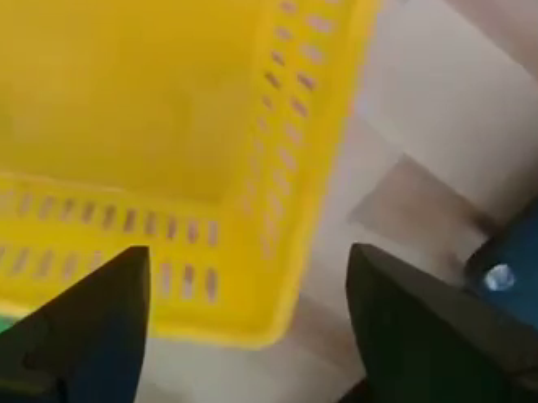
- remaining gripper advance to the yellow basket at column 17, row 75: 8cm
- required lateral move for the yellow basket: Left
